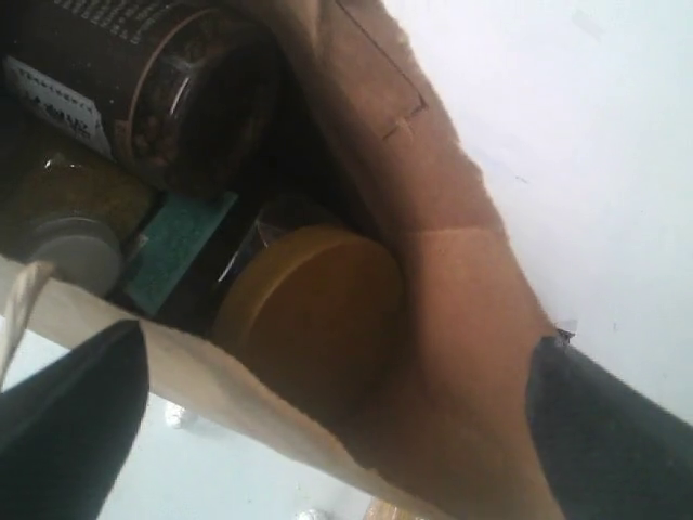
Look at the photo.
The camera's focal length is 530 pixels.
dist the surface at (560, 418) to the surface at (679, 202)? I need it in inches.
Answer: 16.9 in
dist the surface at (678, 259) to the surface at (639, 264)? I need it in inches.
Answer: 1.5 in
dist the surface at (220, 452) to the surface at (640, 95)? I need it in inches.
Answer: 17.3 in
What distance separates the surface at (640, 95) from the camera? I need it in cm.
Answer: 46.1 cm
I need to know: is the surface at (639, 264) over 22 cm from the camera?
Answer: yes
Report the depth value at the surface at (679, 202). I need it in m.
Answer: 0.460 m
